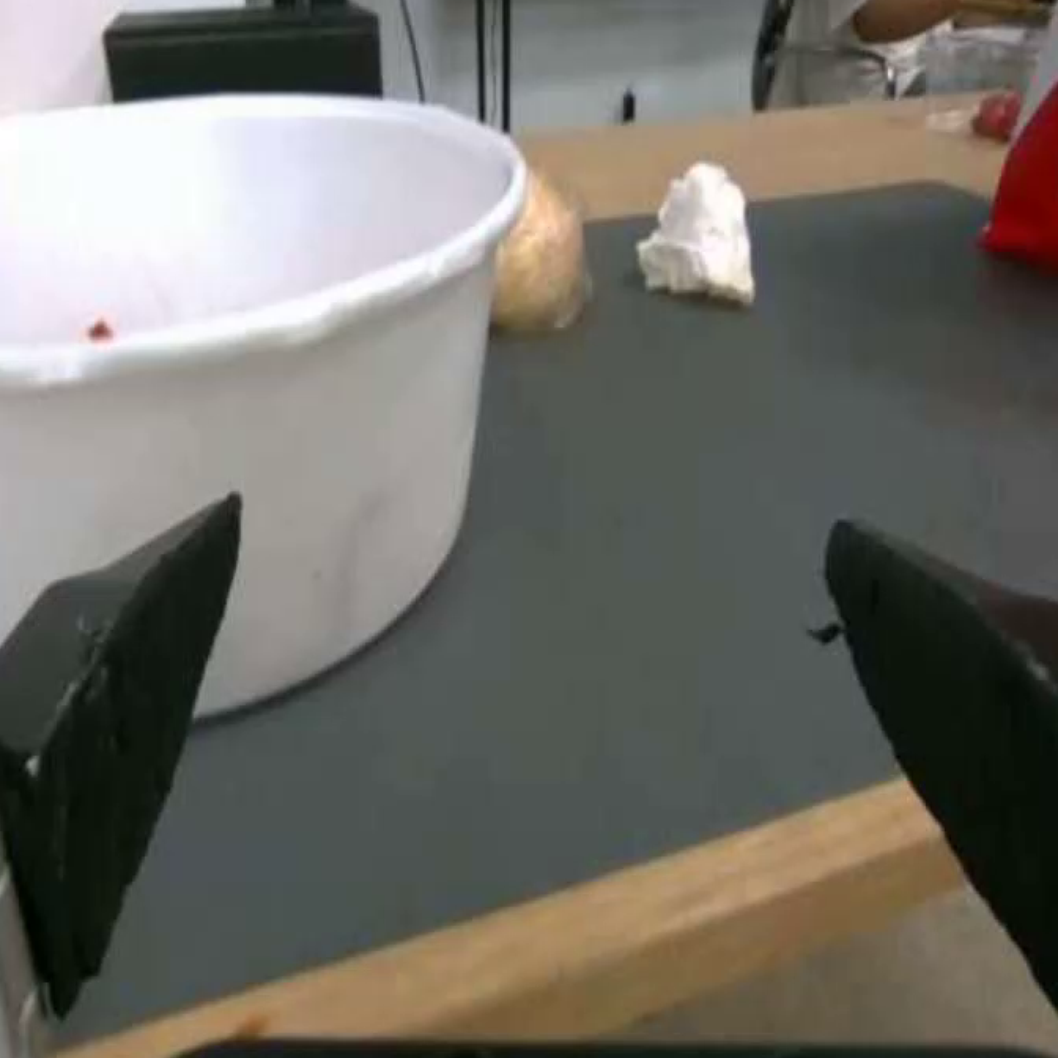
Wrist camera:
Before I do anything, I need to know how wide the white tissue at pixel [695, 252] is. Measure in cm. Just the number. 5.6
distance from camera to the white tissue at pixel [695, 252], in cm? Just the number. 41.2
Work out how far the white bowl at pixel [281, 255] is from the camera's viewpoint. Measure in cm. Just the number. 31.9
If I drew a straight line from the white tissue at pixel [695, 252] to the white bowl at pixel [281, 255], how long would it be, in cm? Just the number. 22.2
